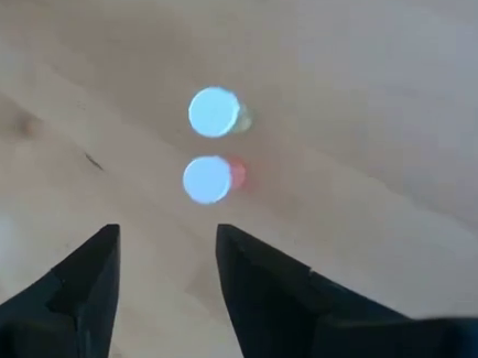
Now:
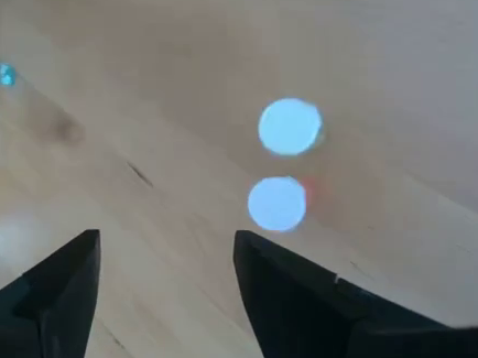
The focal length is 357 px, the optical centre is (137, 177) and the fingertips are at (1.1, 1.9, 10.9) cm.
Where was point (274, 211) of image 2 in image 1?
[205, 185]
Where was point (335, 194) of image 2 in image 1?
[261, 171]
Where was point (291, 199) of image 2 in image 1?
[218, 175]
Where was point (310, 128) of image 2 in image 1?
[230, 113]
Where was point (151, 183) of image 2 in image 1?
[105, 171]
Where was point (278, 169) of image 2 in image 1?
[208, 149]
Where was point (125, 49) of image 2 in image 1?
[74, 46]
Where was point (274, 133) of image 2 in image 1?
[199, 117]
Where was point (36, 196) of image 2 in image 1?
[2, 191]
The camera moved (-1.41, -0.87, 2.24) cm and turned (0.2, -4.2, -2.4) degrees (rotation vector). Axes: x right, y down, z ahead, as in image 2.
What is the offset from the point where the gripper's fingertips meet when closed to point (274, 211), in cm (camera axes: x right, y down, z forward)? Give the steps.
In image 1: (205, 185)
Lens distortion: small
Without the rotation = (205, 185) rotated by (-0.2, 4.2, 2.4) degrees = (232, 190)
Parallax in x = 232 - 274 = -42 px
Pixels from centre = 232 - 137 = 95 px
Depth = (focal length * move right - pixels from centre * move ahead) / parallax = (357 * (-1.41) - 95 * 2.24) / (-42) = (-503.37 - 212.8) / (-42) = -716.17 / (-42) = 17.1 cm
Right of the camera = (x - centre x) * depth / focal length = (274 - 137) * 17.1 / 357 = 6.6 cm
Down from the camera = (y - centre y) * depth / focal length = (211 - 177) * 17.1 / 357 = 1.6 cm
From the fingertips = (right, down, depth) - fingertips = (6.6, 1.6, 17.1) - (1.1, 1.9, 10.9) = (5.5, -0.3, 6.2) cm
Would the fingertips close on that exact spot? no
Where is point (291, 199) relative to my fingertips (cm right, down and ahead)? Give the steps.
In image 1: (218, 175)
Lens distortion: small
Without the rotation = (218, 175) rotated by (-0.2, 4.2, 2.4) degrees = (246, 180)
Parallax in x = 246 - 291 = -45 px
Pixels from centre = 246 - 137 = 109 px
Depth = (focal length * move right - pixels from centre * move ahead) / parallax = (357 * (-1.41) - 109 * 2.24) / (-45) = (-503.37 - 244.16) / (-45) = -747.53 / (-45) = 16.6 cm
Right of the camera = (x - centre x) * depth / focal length = (291 - 137) * 16.6 / 357 = 7.2 cm
Down from the camera = (y - centre y) * depth / focal length = (199 - 177) * 16.6 / 357 = 1.0 cm
From the fingertips = (right, down, depth) - fingertips = (7.2, 1.0, 16.6) - (1.1, 1.9, 10.9) = (6.1, -0.9, 5.7) cm
Would the fingertips close on that exact spot? no
